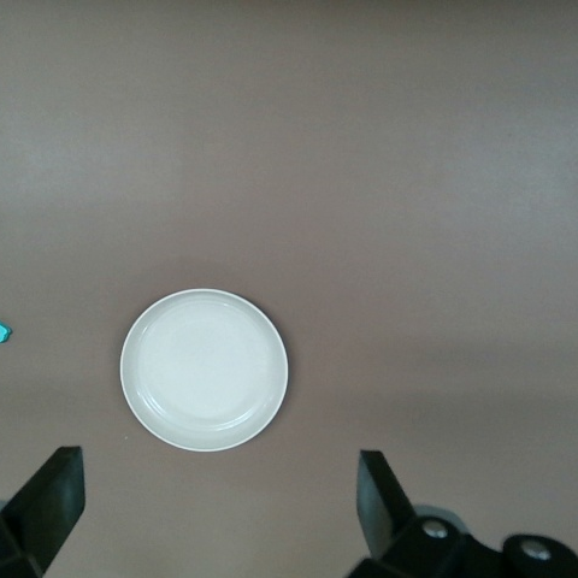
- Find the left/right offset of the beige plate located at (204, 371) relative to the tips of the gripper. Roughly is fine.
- Estimate: 5 centimetres left.
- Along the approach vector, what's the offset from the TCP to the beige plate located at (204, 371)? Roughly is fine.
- Roughly 40 centimetres ahead of the tips.
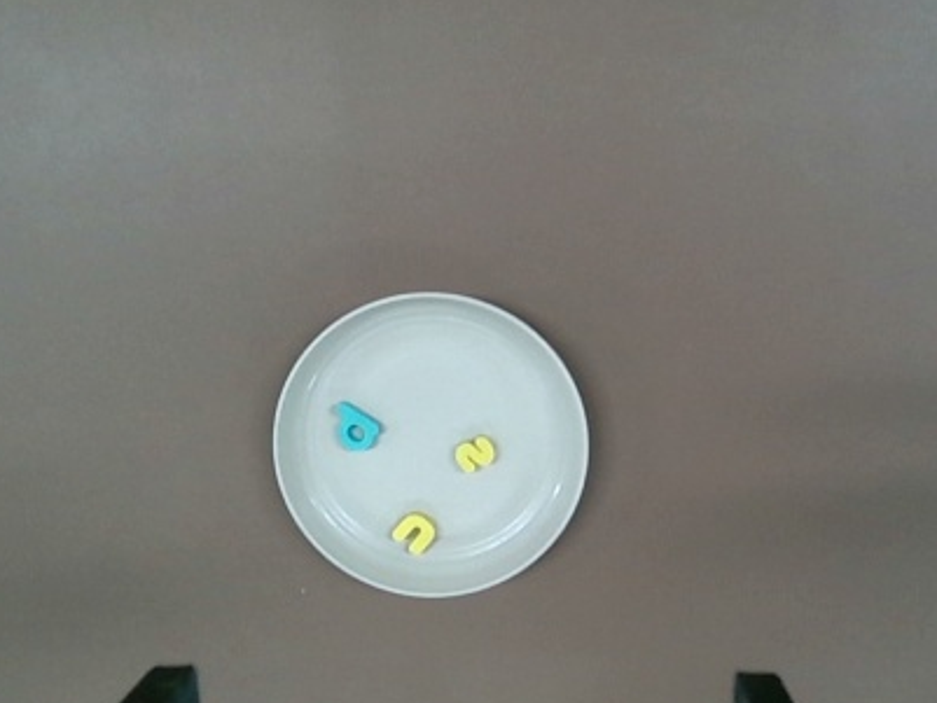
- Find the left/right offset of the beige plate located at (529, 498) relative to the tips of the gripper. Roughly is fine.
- Estimate: 1 centimetre right.
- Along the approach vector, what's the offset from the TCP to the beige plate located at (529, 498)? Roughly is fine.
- Roughly 42 centimetres ahead of the tips.
